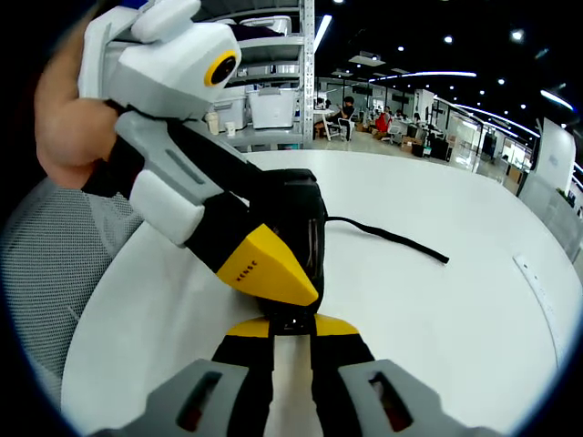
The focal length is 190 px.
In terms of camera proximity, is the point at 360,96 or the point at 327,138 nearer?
the point at 327,138

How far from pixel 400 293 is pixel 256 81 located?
7.610 feet

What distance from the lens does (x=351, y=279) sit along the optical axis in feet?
0.507

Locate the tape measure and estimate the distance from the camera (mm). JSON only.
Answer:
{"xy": [293, 214], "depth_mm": 100}

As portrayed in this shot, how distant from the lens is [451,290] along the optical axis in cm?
13.2

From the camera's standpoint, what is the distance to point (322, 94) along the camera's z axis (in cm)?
445.7

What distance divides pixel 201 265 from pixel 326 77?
243.22 inches

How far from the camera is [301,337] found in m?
0.113

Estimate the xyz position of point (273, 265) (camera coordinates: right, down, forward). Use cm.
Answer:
(-0.9, 1.6, 7.5)

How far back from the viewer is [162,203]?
0.057m

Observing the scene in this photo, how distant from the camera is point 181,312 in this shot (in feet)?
0.404

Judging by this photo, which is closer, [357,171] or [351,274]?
[351,274]

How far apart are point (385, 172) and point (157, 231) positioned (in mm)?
428

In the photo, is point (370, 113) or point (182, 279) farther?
point (370, 113)

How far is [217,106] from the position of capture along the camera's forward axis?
102.1 centimetres

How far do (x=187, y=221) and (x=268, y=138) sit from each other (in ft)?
3.314

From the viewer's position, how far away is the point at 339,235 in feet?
0.667

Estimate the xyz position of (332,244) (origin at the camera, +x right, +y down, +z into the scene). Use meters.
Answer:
(0.038, 0.019, 0.192)
